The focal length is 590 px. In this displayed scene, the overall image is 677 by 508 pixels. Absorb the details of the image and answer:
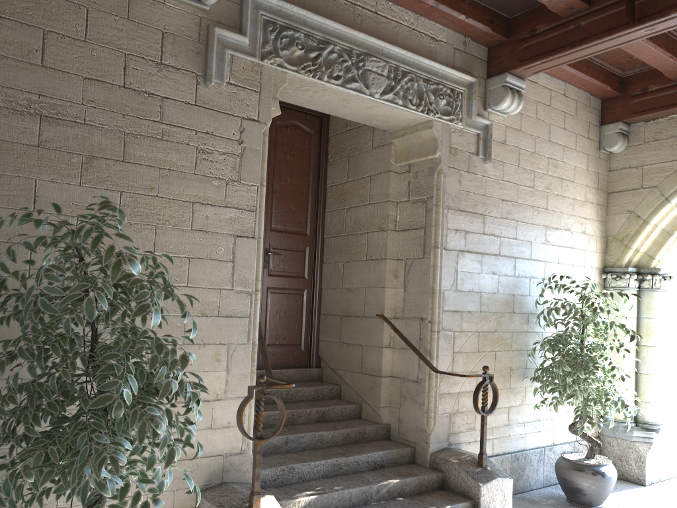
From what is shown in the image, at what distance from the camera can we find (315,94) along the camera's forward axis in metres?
3.43

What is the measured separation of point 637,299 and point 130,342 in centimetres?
435

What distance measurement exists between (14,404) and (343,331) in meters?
2.86

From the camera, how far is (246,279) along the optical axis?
2977 millimetres

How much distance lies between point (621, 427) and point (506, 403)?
1.30 meters

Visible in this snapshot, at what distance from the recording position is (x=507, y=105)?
4003 millimetres

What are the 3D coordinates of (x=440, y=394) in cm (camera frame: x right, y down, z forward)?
(66, 74, 381)

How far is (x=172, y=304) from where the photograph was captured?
2747 millimetres

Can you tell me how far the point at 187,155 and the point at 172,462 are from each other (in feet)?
4.95

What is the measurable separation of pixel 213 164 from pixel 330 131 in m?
2.02

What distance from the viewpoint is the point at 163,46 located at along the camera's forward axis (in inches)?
107

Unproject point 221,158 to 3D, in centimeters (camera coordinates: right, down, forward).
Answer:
(-58, -61, 290)

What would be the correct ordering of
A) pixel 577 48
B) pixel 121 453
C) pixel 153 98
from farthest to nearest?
pixel 577 48
pixel 153 98
pixel 121 453

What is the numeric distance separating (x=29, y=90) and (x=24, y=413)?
4.50 feet

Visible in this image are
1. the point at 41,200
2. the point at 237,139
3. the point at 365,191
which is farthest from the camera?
the point at 365,191

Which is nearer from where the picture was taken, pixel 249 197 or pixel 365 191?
pixel 249 197

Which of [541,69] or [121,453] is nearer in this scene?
[121,453]

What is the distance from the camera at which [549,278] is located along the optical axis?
4253 mm

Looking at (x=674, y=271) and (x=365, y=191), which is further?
(x=674, y=271)

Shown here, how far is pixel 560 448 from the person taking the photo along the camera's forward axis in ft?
15.0

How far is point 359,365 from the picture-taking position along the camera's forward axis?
4.22 m

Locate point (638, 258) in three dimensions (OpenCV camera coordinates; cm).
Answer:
(251, -19, 491)

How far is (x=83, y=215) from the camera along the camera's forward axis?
6.27 ft
